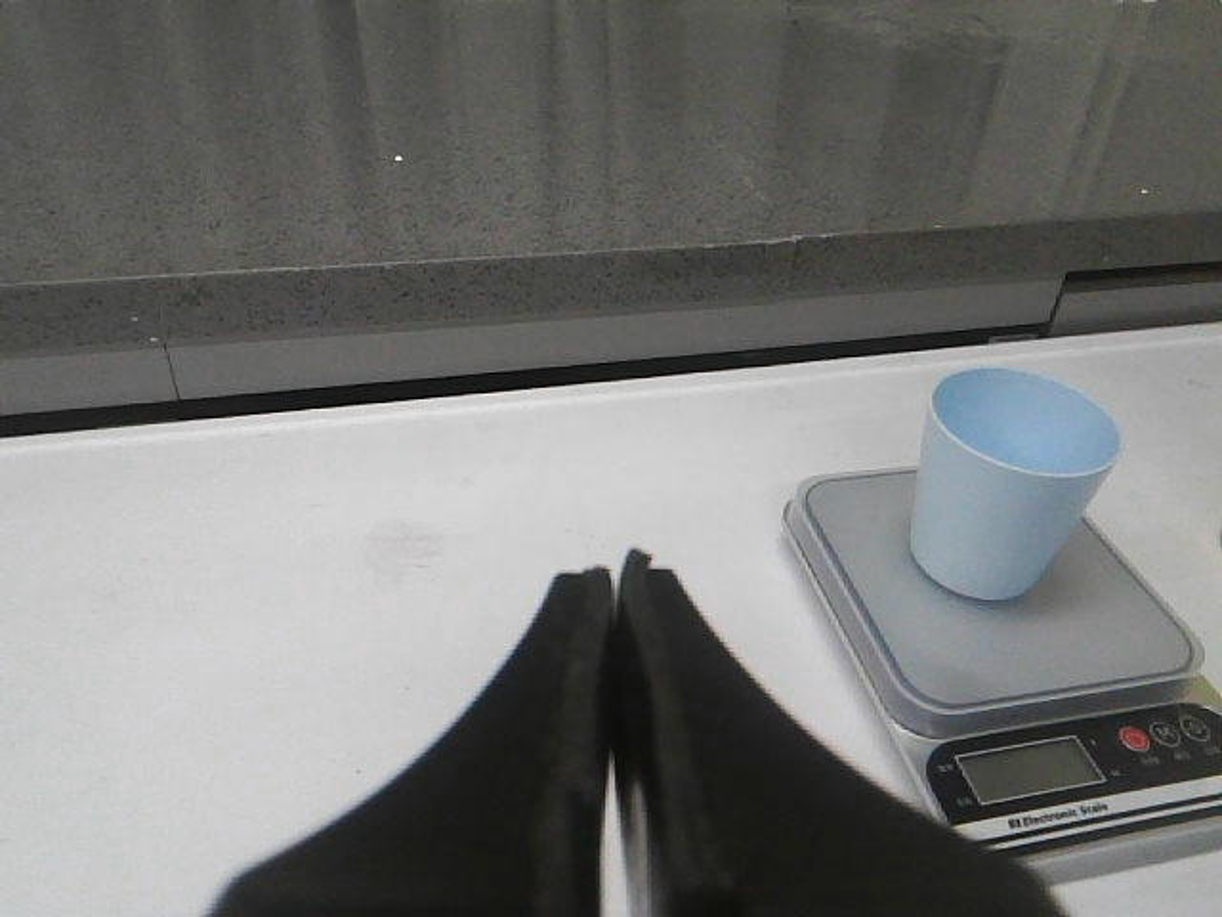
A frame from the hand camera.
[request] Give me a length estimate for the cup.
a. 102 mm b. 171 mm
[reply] a
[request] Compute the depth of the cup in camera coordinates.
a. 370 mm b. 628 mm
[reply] a
